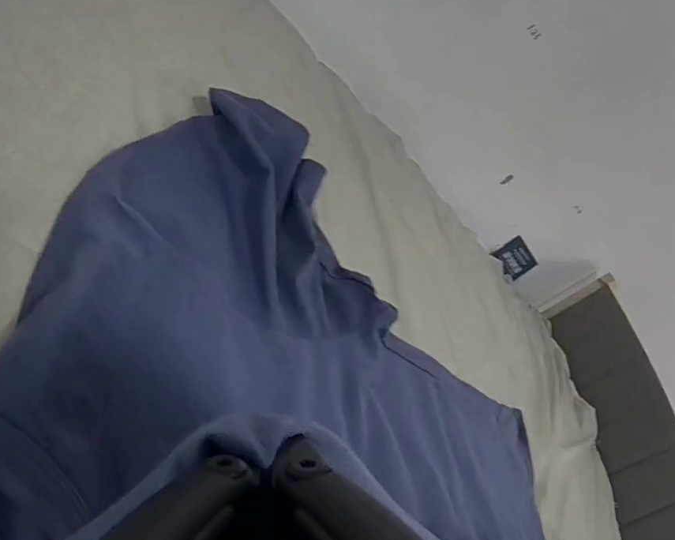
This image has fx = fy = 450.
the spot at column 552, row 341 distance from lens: 137.3 cm
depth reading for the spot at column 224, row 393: 20.3 cm
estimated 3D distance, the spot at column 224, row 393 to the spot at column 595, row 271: 169.1 cm
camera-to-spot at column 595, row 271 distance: 153.9 cm
